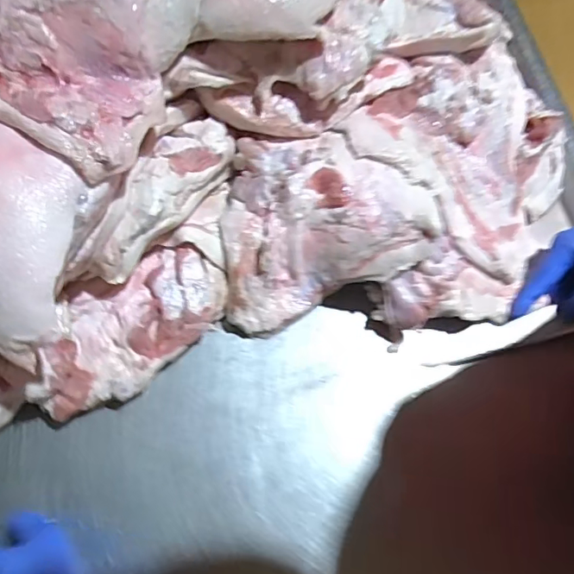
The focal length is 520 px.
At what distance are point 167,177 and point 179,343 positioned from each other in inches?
6.28

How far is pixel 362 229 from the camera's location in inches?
19.74

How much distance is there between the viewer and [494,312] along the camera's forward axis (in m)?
0.546

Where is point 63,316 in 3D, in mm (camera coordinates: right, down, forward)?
(-213, 28, 486)

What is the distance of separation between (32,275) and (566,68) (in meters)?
2.043

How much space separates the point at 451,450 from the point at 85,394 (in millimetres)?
365

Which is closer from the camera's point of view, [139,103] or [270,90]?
[139,103]

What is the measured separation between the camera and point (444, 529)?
0.522 meters

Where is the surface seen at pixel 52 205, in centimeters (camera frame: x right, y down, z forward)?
(-18.3, -6.4, 39.4)

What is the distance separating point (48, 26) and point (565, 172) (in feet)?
1.871

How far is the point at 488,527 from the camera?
1.695ft

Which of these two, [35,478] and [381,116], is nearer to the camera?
[35,478]

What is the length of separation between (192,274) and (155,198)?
3.36 inches

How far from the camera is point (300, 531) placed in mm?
476

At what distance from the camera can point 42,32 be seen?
1.317 ft

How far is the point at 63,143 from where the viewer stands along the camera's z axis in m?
0.397

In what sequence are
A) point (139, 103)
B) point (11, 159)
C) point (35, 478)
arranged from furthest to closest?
point (35, 478) > point (139, 103) > point (11, 159)

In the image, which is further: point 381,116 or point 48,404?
point 381,116

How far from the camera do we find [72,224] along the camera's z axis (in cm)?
40.5

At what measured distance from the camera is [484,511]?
1.713 ft

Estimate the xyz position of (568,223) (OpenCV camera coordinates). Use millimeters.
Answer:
(325, -74, 612)

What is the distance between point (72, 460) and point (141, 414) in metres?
0.074

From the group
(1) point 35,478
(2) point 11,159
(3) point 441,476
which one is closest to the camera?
(2) point 11,159
